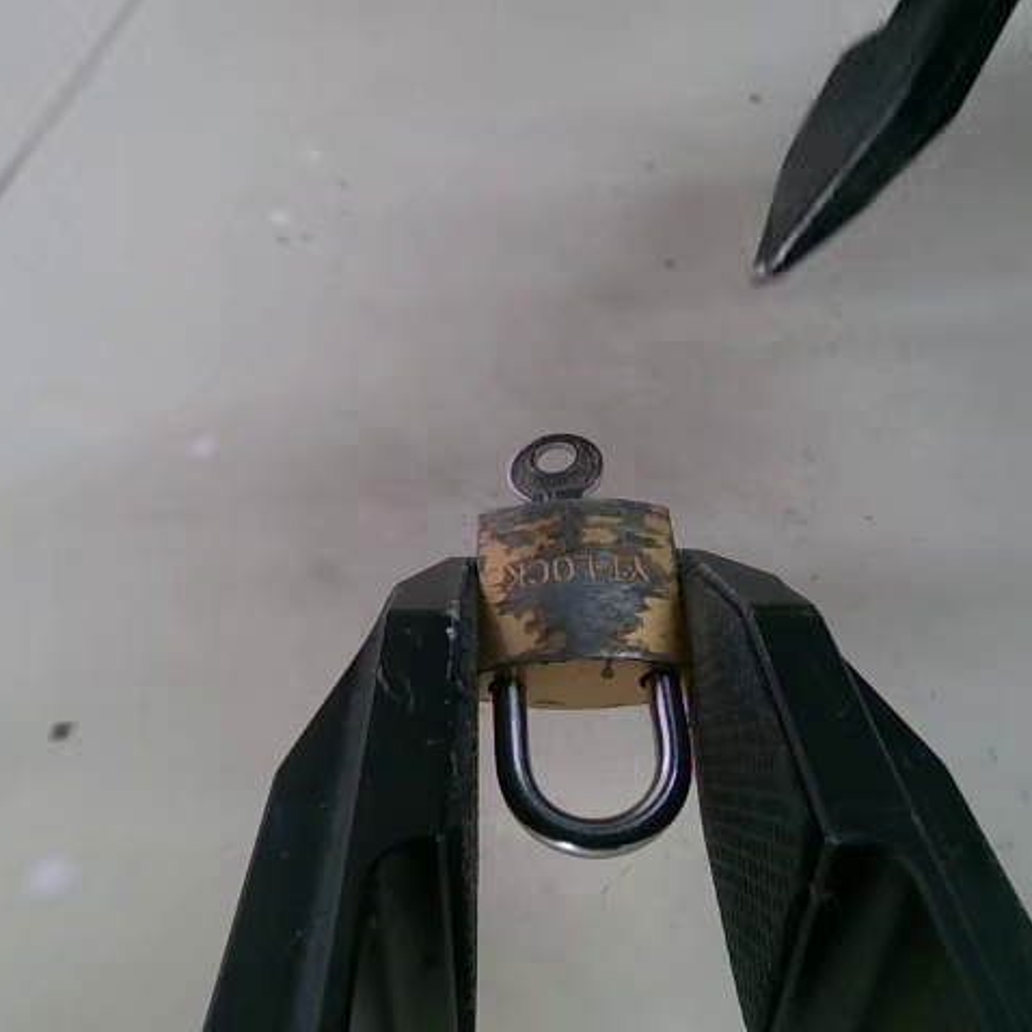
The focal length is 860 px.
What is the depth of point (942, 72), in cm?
12.8
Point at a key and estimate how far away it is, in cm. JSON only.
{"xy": [555, 465], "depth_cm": 11.0}
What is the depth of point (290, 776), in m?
0.07
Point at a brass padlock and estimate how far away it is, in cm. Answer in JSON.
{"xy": [581, 584], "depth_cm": 9.0}
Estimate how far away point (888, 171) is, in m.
0.13
